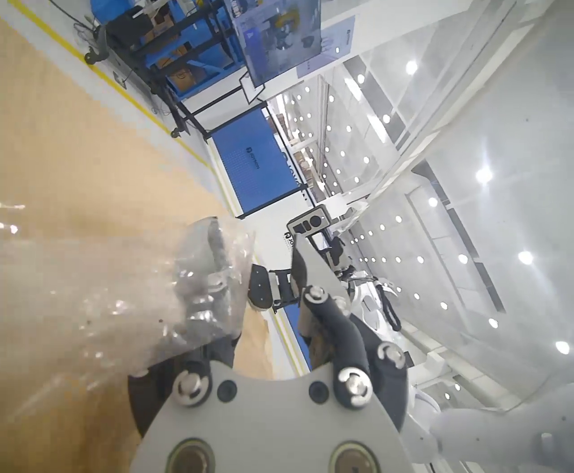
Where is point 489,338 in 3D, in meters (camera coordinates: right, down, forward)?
(4.753, 2.171, 4.368)

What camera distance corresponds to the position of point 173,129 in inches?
92.52

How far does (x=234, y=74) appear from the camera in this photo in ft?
8.40

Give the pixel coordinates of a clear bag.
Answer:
(197,287)

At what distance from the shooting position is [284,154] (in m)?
3.19

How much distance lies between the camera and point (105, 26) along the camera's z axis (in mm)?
1397

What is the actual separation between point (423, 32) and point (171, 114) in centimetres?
438.0

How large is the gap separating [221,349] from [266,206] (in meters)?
3.09

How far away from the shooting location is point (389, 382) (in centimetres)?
6.4

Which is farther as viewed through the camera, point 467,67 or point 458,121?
point 458,121

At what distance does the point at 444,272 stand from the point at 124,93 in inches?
265.49

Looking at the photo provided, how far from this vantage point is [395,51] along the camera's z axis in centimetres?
376.1

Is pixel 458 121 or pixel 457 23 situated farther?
pixel 458 121

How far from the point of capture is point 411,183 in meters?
5.23

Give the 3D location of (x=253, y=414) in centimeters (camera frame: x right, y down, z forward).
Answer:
(-0.5, 4.5, 5.4)

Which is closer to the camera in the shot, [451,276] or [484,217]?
[484,217]

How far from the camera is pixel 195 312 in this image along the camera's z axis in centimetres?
7.9

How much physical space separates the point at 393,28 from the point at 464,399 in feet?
24.05
